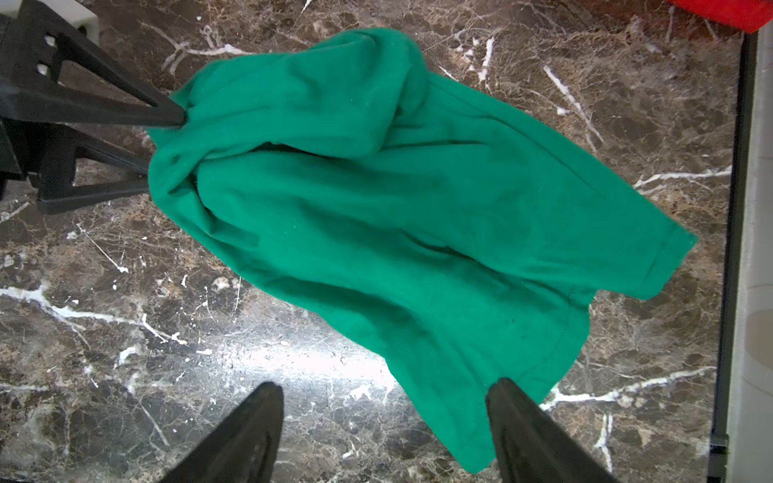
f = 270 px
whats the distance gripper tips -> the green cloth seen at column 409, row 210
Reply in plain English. That's about 159 millimeters.
